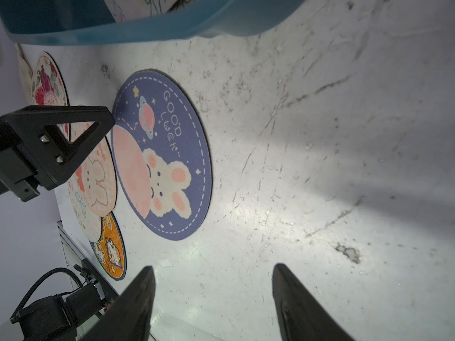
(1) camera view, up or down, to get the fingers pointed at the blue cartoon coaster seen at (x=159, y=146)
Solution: up
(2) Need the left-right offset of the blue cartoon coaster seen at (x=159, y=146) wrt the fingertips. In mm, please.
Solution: left by 59
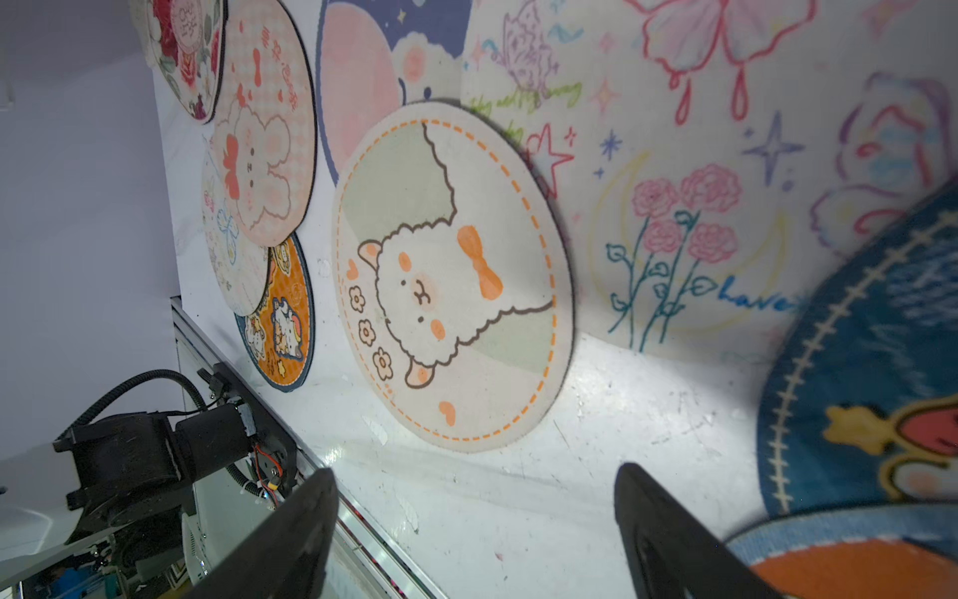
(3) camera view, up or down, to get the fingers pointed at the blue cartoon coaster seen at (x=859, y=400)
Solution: up
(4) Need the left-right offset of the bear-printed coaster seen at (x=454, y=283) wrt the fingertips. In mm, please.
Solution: left by 12
